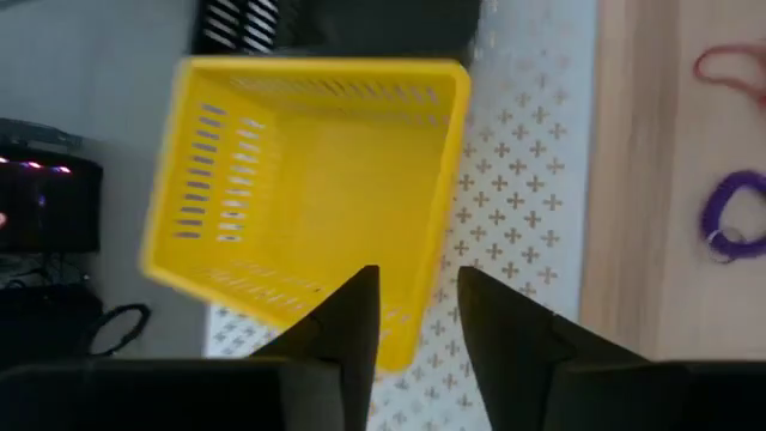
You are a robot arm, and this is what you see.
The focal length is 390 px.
The arm's lateral step to align the jaws with the yellow basket at (304, 183) is 0.060 metres left.
Measured along the approach axis, the fingertips are short of the yellow basket at (304, 183) by 0.129 metres.
